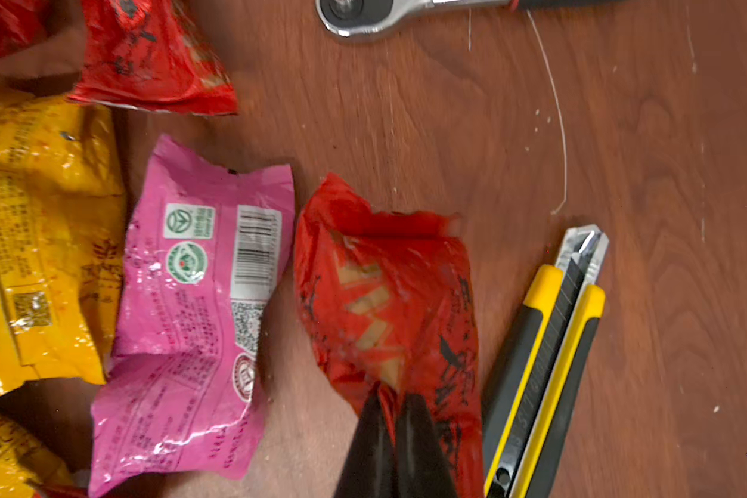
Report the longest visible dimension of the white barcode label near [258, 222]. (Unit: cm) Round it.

roughly 3 cm

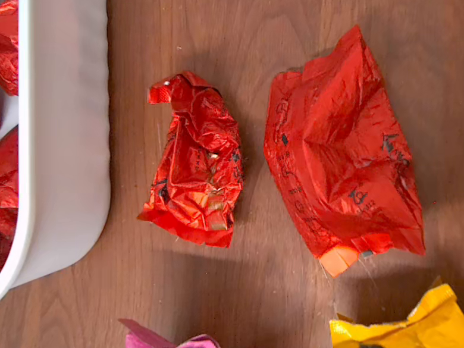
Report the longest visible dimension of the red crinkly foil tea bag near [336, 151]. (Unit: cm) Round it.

roughly 8 cm

